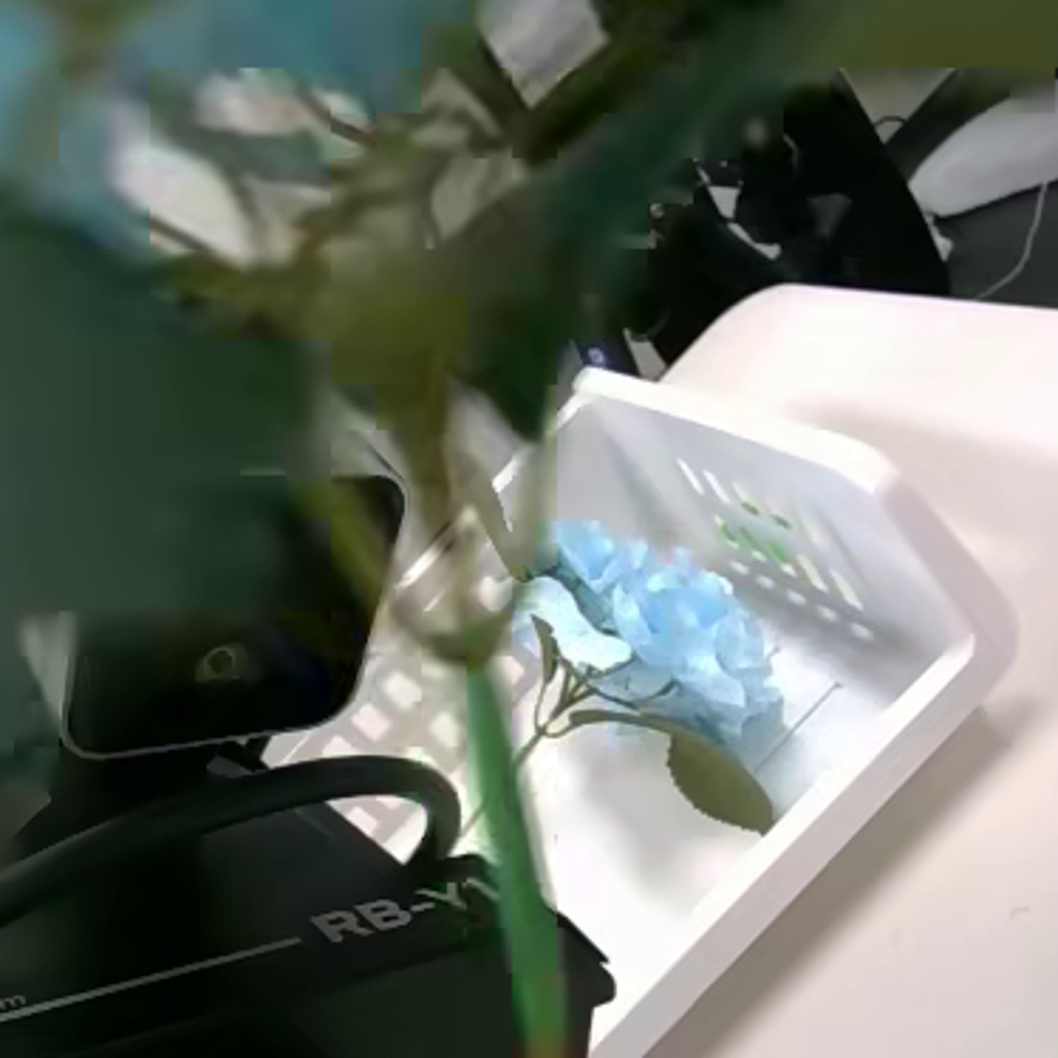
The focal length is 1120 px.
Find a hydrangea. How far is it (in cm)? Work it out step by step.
Pixel: (680, 640)
Edges: (539, 580), (770, 674)
Apparent span = sqrt((770 - 539)^2 + (674 - 580)^2) = 249 px
Physical span: about 10.9 cm
Distance = focal length * physical span / apparent span = 1120 * 10.9 / 249 = 49.0 cm
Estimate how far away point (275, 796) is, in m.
0.157
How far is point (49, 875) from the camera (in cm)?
13.9
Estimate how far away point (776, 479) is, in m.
0.481
